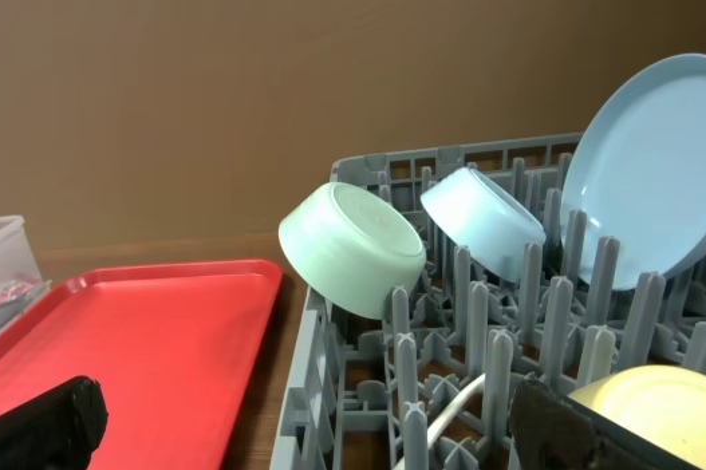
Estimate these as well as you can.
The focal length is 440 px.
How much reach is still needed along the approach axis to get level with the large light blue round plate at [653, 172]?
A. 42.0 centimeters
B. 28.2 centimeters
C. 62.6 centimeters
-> B.
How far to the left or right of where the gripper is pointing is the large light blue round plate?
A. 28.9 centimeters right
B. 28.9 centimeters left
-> A.
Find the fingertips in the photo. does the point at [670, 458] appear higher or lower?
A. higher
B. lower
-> B.
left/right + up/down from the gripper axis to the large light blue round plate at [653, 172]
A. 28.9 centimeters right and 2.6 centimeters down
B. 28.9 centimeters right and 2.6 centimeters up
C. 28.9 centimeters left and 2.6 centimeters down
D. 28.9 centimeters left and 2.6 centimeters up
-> A.
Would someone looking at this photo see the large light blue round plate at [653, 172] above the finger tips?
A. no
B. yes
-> B.
